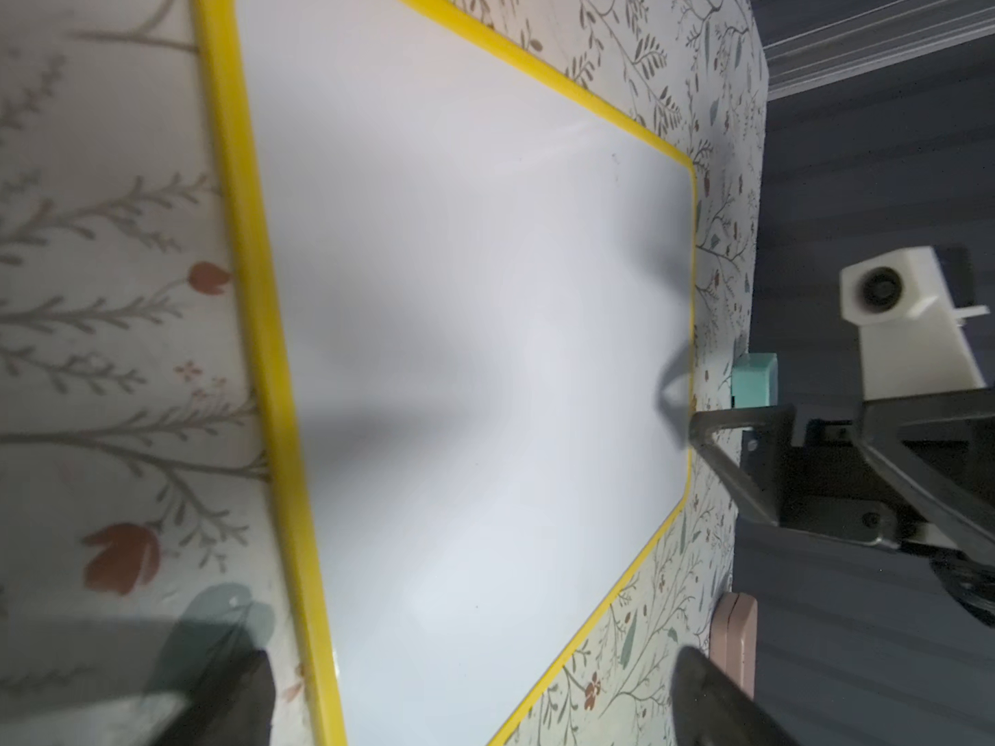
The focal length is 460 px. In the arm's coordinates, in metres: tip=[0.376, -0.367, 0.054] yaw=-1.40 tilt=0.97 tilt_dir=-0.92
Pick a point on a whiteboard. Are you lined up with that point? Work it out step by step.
Whiteboard: pixel (480, 227)
Where the gripper would land if lowered vertically: (362, 619)
Error right in the picture ≈ 0.043 m
Error up in the picture ≈ 0.098 m
Picture right, in the arm's axes = (cos(yaw), sin(yaw)) = (cos(-1.40), sin(-1.40)) = (0.170, -0.985)
Picture up, in the arm's axes = (-sin(yaw), cos(yaw)) = (0.985, 0.170)
Move = error right × picture right + error up × picture up = 0.043 × (0.170, -0.985) + 0.098 × (0.985, 0.170) = (0.104, -0.026) m
Goal = tip + move = (0.376, -0.367) + (0.104, -0.026) = (0.480, -0.393) m
Distance to move = √(0.104² + (-0.026)²) = 0.107 m
Lined up (within 0.02 m)? 0.107 ≥ 0.02, so no
